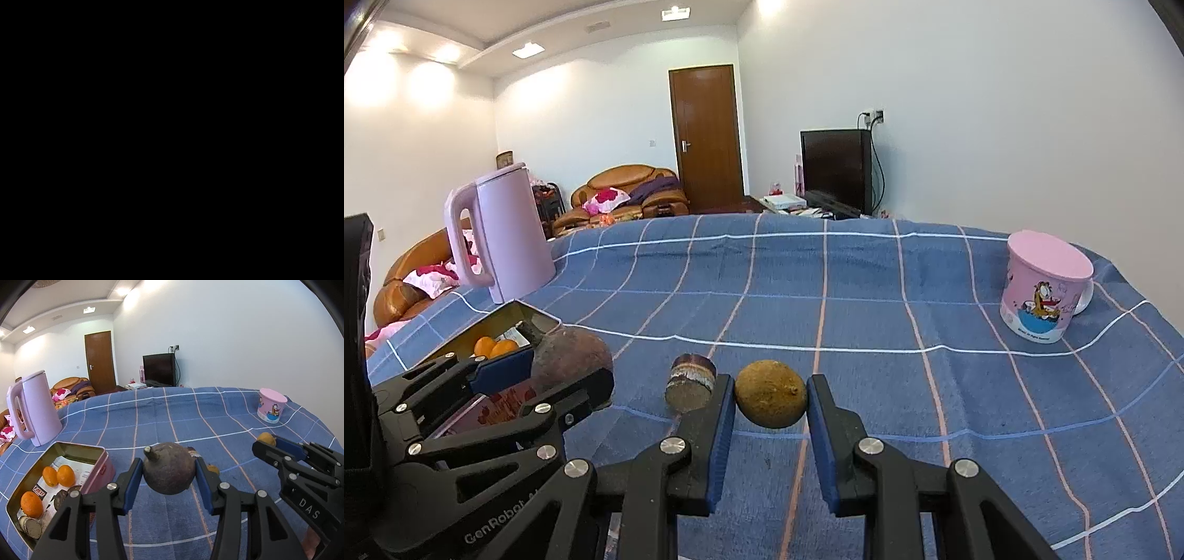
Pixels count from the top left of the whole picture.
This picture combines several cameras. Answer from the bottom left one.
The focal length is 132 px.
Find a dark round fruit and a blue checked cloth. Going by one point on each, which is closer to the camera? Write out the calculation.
Dark round fruit: at (169, 469), depth: about 9.7 cm
Blue checked cloth: at (150, 417), depth: about 35.5 cm
Comparison: 9.7 < 35.5
Answer: dark round fruit
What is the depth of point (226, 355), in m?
1.015
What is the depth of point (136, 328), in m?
2.055
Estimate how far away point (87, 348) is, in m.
2.903
